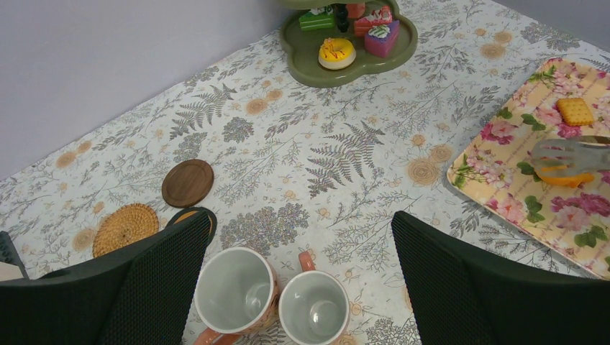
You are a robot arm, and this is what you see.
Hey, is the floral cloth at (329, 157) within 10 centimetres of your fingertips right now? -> No.
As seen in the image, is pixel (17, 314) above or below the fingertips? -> In the image, pixel (17, 314) is below the fingertips.
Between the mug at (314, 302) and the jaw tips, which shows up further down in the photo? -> The mug at (314, 302) is further down in the photo.
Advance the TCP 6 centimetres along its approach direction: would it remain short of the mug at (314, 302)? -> No.
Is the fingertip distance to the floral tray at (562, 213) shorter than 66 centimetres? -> Yes.
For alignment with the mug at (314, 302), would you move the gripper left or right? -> The answer is right.
